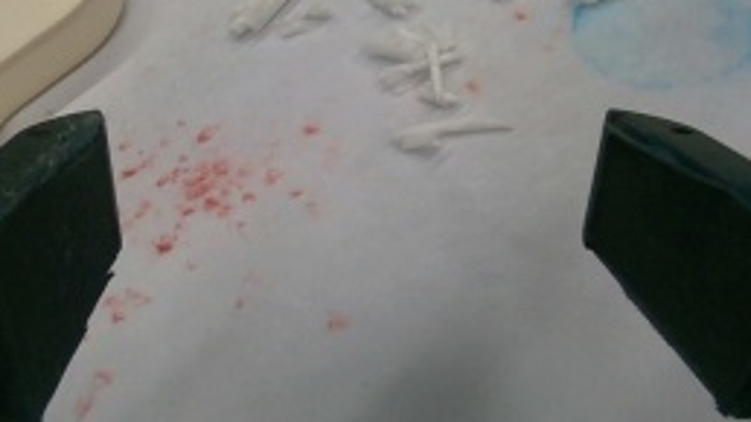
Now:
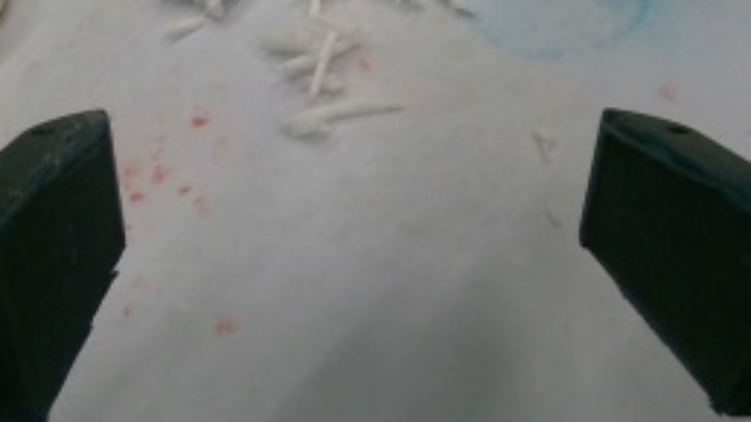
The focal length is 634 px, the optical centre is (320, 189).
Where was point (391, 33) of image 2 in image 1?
[499, 57]
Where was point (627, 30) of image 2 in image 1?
[737, 66]
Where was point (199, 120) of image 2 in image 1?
[310, 129]
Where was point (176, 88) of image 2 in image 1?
[287, 98]
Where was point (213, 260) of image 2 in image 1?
[324, 260]
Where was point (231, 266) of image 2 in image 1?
[342, 267]
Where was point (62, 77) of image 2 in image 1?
[177, 81]
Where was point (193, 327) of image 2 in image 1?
[304, 322]
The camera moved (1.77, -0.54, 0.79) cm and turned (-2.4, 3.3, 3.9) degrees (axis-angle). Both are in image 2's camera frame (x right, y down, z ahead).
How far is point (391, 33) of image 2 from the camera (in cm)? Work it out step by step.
Match in image 1: (499, 57)
Lens distortion: small
Without the rotation = (499, 57) rotated by (2.4, -3.3, -3.9) degrees = (452, 20)
Parallax in x = 452 - 391 = 61 px
Pixels from centre = 452 - 320 = 132 px
Depth = (focal length * move right - pixels from centre * move ahead) / parallax = (634 * 1.77 - 132 * 0.79) / 61 = (1122.18 - 104.28) / 61 = 1017.9 / 61 = 16.7 cm
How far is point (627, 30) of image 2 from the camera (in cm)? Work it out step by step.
Match in image 1: (737, 66)
Lens distortion: small
Without the rotation = (737, 66) rotated by (2.4, -3.3, -3.9) degrees = (680, 17)
Parallax in x = 680 - 627 = 53 px
Pixels from centre = 680 - 320 = 360 px
Depth = (focal length * move right - pixels from centre * move ahead) / parallax = (634 * 1.77 - 360 * 0.79) / 53 = (1122.18 - 284.4) / 53 = 837.78 / 53 = 15.8 cm
